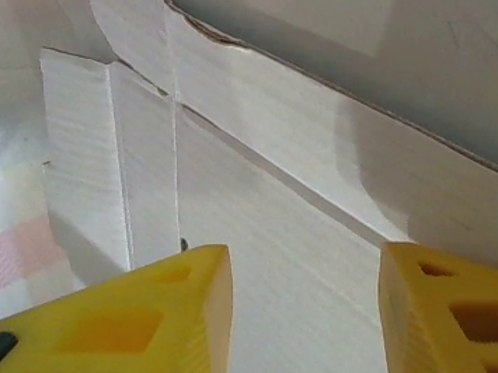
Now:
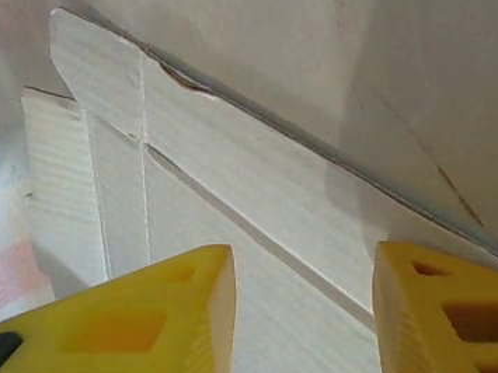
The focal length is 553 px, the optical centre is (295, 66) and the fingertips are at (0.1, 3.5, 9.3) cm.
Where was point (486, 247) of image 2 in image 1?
out of view
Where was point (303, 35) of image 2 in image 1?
out of view
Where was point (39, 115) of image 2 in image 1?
[60, 78]
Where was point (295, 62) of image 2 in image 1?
out of view
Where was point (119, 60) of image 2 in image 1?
[148, 14]
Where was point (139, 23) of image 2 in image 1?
out of view
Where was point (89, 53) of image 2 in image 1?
[121, 6]
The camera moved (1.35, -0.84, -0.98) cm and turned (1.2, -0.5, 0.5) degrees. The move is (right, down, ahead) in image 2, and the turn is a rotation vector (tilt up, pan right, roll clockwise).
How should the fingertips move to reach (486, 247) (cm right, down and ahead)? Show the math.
Same point in image 1: out of view, so can't triangulate
Depth by eye: about 8.0 cm
Right of the camera = (x - centre x) * depth / focal length = (486 - 295) * 8.0 / 553 = 2.8 cm
Down from the camera = (y - centre y) * depth / focal length = (247 - 66) * 8.0 / 553 = 2.6 cm
Offset = (right, down, depth) - fingertips = (2.8, 2.6, 8.0) - (0.1, 3.5, 9.3) = (2.7, -0.9, -1.3) cm
Would the fingertips close on that exact spot? maybe
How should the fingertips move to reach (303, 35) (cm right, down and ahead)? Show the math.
Same point in image 1: out of view, so can't triangulate
Depth by eye: about 9.7 cm
Right of the camera = (x - centre x) * depth / focal length = (303 - 295) * 9.7 / 553 = 0.1 cm
Down from the camera = (y - centre y) * depth / focal length = (35 - 66) * 9.7 / 553 = -0.5 cm
Offset = (right, down, depth) - fingertips = (0.1, -0.5, 9.7) - (0.1, 3.5, 9.3) = (0.0, -4.0, 0.4) cm
Would the fingertips close on that exact spot? no
